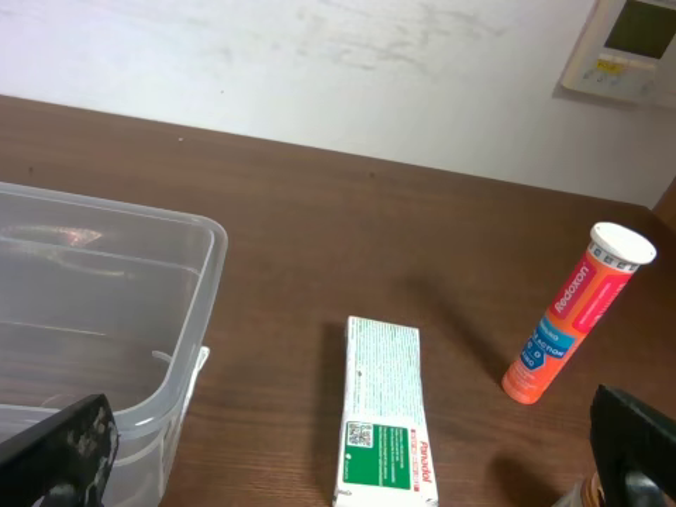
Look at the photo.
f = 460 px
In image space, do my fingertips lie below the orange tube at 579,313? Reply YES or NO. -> YES
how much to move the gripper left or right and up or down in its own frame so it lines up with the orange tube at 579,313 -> right 14.7 cm / down 7.6 cm
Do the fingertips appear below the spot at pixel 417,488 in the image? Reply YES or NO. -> NO
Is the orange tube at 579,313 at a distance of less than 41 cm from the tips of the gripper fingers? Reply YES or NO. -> YES
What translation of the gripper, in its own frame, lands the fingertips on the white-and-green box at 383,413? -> right 2.7 cm / down 11.6 cm / forward 12.3 cm
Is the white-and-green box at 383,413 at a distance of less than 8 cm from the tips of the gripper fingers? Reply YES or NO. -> NO
